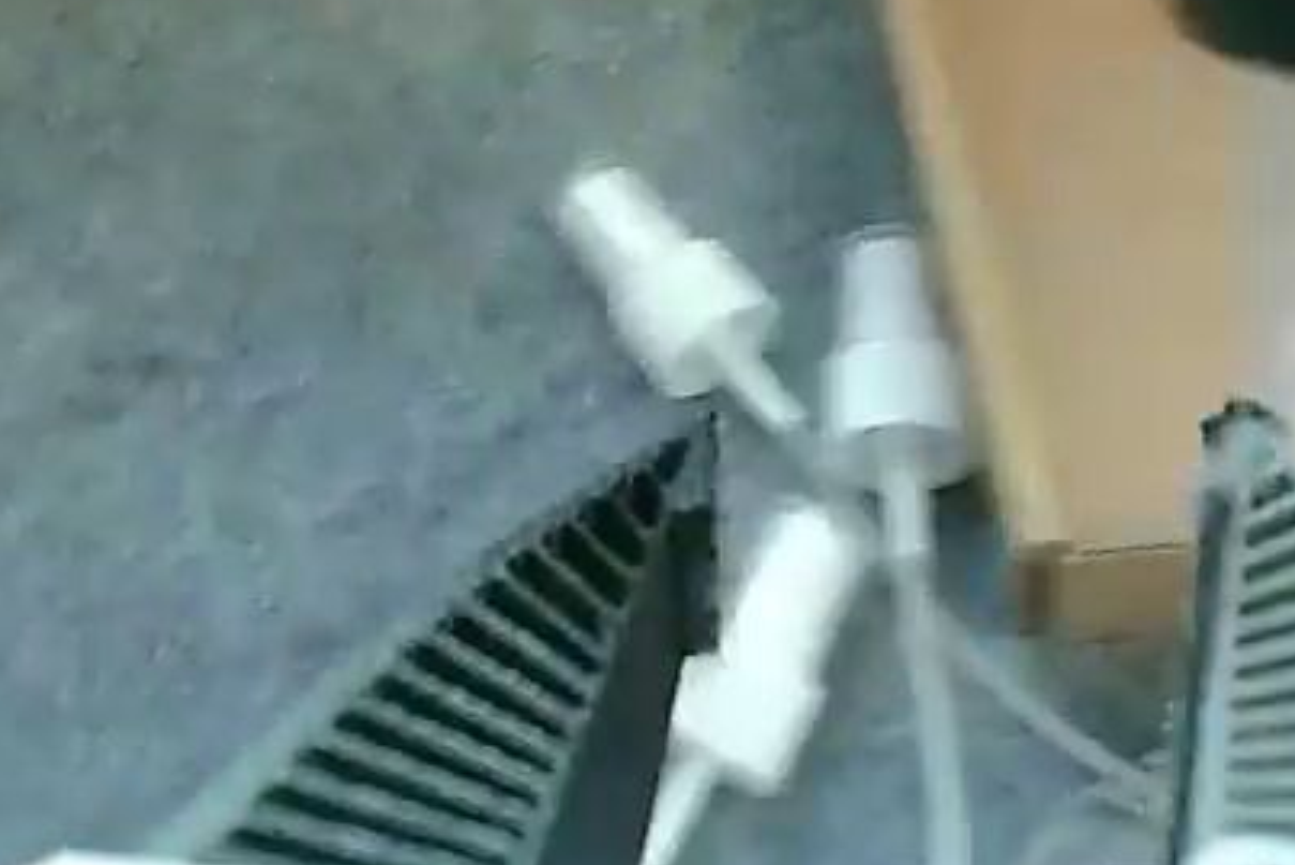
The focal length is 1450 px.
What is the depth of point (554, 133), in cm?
28.4
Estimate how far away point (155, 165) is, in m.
0.294
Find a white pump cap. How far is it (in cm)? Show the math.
Pixel: (686, 307)
Edges: (609, 310), (701, 239)
Apparent size = √((701 - 609)² + (310 - 239)²) = 116 px
Physical size ≈ 2.1 cm
Depth = focal length · physical size / apparent size = 1450 · 2.1 / 116 = 26.2 cm
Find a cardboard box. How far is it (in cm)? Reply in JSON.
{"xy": [1071, 130], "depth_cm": 26.6}
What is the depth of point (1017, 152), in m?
0.265
